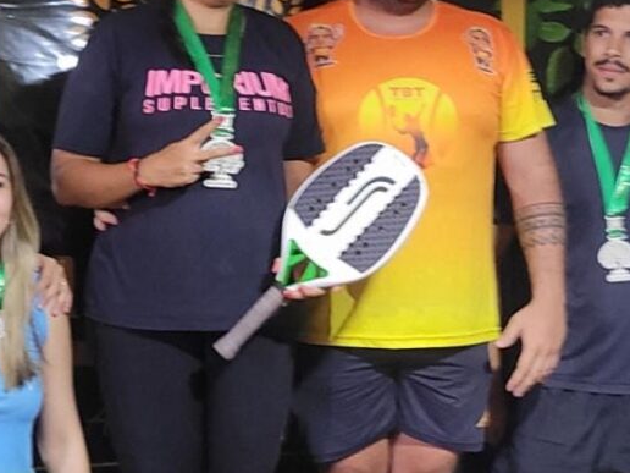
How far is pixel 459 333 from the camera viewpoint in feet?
9.07

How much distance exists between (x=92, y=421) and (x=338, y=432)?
76 centimetres

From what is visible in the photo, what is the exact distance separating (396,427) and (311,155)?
697 millimetres

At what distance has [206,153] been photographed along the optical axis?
2.37 m

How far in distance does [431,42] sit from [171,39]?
66cm

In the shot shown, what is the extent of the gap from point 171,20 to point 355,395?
980mm

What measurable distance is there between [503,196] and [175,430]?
4.19 feet

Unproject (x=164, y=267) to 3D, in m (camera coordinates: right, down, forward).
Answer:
(-0.33, 0.07, 2.47)

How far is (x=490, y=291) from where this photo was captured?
2859mm

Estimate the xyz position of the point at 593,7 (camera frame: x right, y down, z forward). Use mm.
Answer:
(843, -693, 3568)

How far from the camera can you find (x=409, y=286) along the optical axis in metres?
2.75

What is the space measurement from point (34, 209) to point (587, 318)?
4.82ft

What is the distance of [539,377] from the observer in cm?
285

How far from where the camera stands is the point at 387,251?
7.86 ft

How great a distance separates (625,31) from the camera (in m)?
3.03

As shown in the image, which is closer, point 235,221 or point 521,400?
point 235,221

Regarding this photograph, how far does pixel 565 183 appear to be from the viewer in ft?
9.90

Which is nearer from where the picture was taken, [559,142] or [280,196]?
[280,196]

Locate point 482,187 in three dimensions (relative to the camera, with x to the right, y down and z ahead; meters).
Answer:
(0.41, -0.12, 2.86)

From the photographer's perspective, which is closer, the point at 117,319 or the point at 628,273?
the point at 117,319

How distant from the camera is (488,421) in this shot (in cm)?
334
